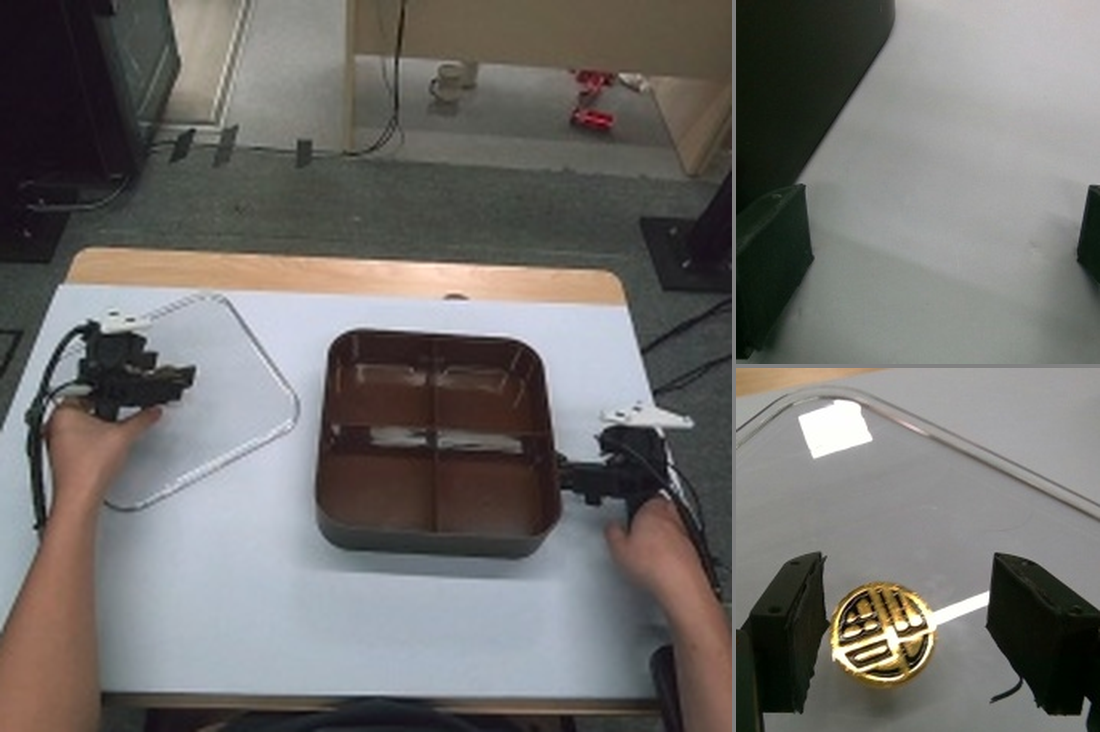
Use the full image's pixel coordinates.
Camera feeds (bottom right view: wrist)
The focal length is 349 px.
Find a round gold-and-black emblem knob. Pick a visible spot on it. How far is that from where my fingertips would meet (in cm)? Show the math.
Where the fingertips would meet: at (906, 583), depth ≈ 11.4 cm
Round gold-and-black emblem knob: at (882, 633), depth ≈ 10.7 cm
Forward = object depth - fingertip depth = 10.7 - 11.4 = -0.7 cm
Right of the fingertips ≈ -0.8 cm
Down from the fingertips ≈ 1.5 cm
Total distance = √(forward² + right² + down²) = √((-0.7)² + (-0.8)² + 1.5²) = 1.8 cm
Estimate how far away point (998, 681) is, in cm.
13.6
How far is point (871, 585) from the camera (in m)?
0.11
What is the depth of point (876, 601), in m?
0.11
